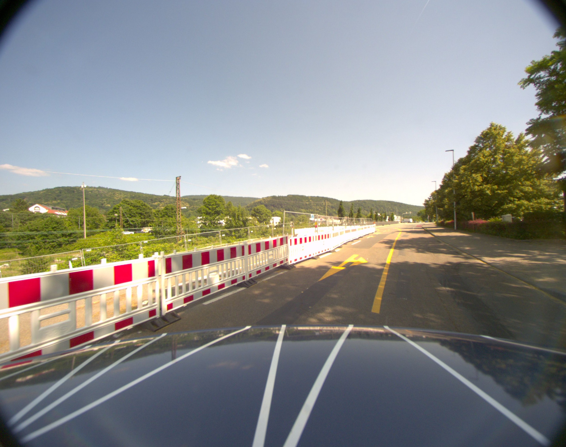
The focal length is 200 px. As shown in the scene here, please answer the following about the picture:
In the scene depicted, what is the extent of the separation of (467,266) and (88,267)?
26315 millimetres

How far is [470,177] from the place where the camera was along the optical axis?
23.2m

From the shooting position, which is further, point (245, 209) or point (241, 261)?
point (245, 209)

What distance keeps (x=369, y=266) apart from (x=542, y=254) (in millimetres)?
7949

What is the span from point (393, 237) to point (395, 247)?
7.48 metres

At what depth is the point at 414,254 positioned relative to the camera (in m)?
10.1

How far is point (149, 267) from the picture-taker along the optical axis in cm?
1579

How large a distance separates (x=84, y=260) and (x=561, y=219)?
1344 inches

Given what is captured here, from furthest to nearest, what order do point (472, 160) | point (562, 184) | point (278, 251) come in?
point (472, 160) → point (562, 184) → point (278, 251)

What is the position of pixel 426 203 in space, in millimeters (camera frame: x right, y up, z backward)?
(42644, 6600, -59717)

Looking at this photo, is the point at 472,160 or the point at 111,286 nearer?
the point at 111,286

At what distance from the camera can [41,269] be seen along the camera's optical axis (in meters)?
16.2

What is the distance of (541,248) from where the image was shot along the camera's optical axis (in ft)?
32.5

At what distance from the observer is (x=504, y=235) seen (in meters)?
13.7

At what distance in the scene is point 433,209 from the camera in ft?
194

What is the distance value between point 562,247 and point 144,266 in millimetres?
25436

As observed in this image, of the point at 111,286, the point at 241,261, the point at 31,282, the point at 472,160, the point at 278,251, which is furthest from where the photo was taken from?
the point at 472,160

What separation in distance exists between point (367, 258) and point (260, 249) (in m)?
5.82

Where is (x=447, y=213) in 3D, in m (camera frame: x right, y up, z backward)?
(27.48, 2.06, -33.44)

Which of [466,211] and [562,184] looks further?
[466,211]

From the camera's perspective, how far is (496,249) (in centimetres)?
1035

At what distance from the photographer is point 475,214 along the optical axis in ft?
71.4

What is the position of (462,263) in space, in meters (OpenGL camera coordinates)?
(7.07, -1.52, -7.88)
